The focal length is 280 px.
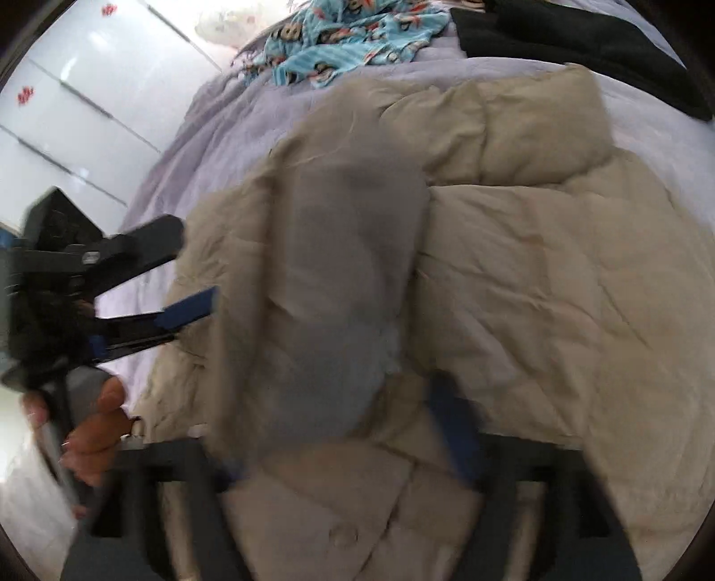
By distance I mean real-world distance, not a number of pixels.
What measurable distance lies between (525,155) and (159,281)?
42.8 centimetres

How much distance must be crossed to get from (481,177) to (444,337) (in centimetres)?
10.4

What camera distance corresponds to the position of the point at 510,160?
128 mm

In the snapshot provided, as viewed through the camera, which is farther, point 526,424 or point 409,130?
point 409,130

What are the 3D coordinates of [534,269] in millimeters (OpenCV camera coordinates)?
(82, -17, 104)

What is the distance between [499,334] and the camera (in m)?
0.11

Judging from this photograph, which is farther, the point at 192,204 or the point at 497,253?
the point at 192,204

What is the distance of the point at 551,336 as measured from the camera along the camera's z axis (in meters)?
0.09

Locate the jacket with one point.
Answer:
(339, 286)

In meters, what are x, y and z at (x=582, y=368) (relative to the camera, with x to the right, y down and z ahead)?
(0.095, 0.025, 0.082)

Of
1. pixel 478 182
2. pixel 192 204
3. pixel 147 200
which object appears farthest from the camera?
pixel 147 200

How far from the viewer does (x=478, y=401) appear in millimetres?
103

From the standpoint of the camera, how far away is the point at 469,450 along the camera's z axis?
0.07 m

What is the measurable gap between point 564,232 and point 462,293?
2.45 inches

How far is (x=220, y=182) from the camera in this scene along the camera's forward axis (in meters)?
0.35

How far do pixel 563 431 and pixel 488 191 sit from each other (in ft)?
0.39

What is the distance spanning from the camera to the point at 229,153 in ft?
1.24

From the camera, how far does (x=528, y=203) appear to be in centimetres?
11.0
